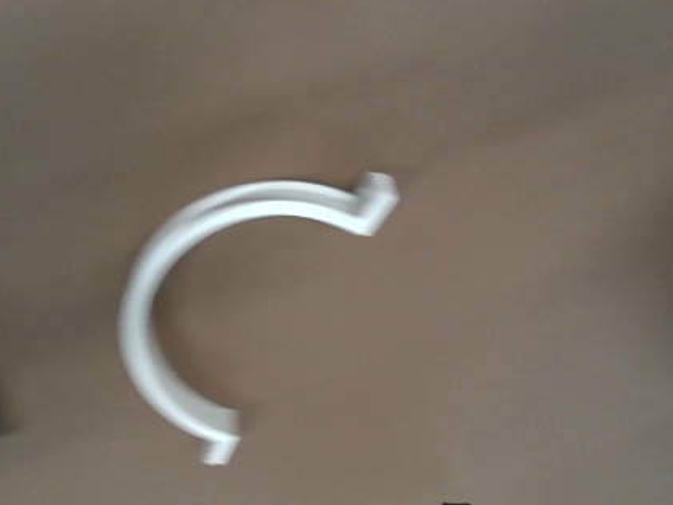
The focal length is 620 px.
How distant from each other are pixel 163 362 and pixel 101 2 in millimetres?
195

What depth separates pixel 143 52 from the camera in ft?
0.917

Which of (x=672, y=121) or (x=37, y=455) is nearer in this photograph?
(x=672, y=121)

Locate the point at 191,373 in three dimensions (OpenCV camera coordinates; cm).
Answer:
(-8.7, 7.3, 36.7)

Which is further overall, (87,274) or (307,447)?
(307,447)

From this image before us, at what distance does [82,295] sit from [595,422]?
0.354m

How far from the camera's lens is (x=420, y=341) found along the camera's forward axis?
0.384 m

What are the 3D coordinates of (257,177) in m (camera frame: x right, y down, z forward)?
(-0.040, -0.038, 0.317)

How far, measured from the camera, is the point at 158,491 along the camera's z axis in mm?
407

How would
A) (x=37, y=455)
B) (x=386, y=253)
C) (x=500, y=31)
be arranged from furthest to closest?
(x=37, y=455)
(x=386, y=253)
(x=500, y=31)

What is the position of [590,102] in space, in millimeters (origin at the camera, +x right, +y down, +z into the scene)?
(130, -77, 330)

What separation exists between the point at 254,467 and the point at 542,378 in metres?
0.200

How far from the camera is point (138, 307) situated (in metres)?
0.321

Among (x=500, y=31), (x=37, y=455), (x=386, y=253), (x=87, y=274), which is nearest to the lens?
(x=500, y=31)

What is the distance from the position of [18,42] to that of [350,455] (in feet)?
1.033

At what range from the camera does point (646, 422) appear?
0.454m

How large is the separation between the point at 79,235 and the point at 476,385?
10.28 inches

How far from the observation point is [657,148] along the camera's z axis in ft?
1.147

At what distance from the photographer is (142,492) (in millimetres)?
406

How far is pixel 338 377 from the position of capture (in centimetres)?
38.6

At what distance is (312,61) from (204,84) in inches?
2.02

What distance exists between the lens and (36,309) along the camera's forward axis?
32.9 centimetres

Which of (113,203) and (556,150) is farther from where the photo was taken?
(556,150)
